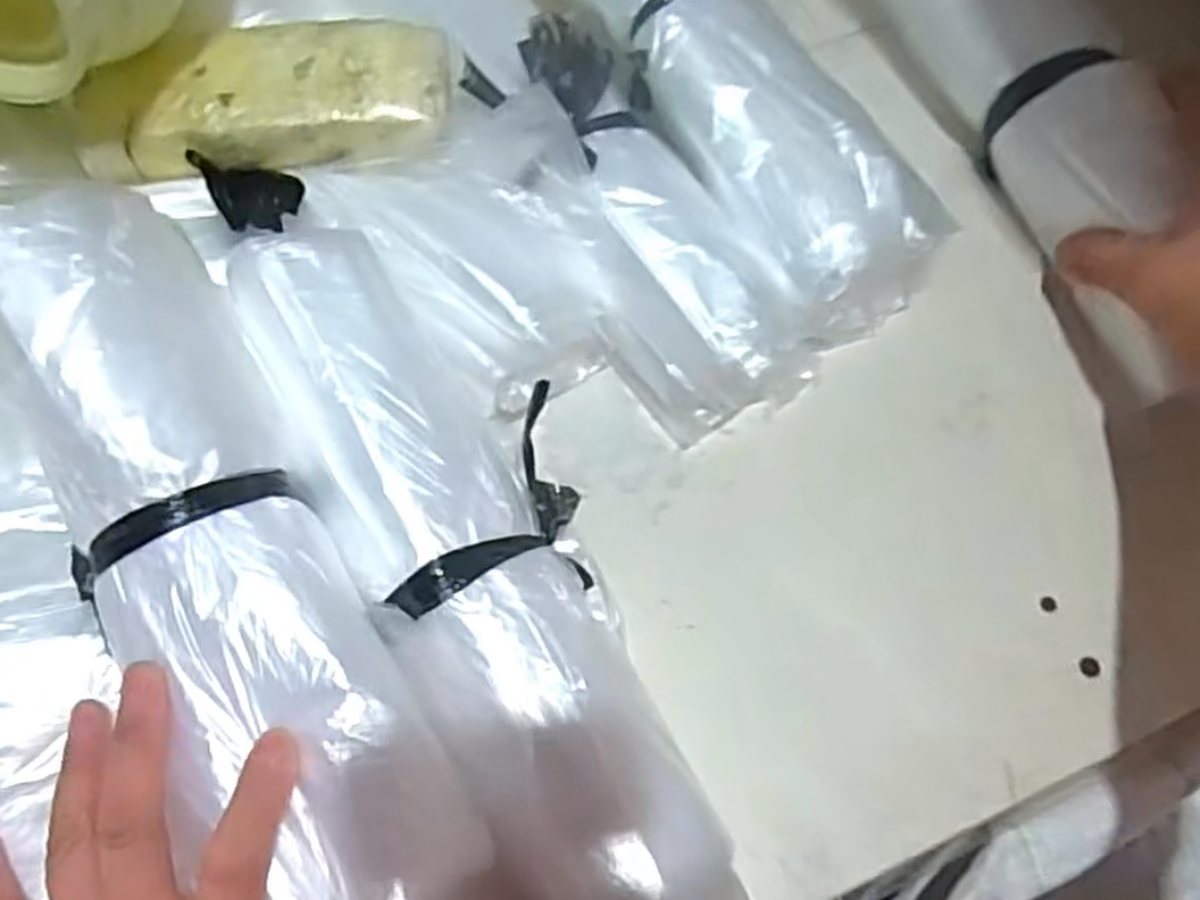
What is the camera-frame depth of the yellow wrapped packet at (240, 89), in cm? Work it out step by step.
Edge pixels: (71, 113), (455, 77)
Real size across the view ≈ 17.7 cm
Size in the image = √((455 - 71)² + (113 - 77)²) = 386 px
Focal length ≈ 910 px
Depth = focal length · real size / size in the image = 910 · 17.7 / 386 = 41.7 cm
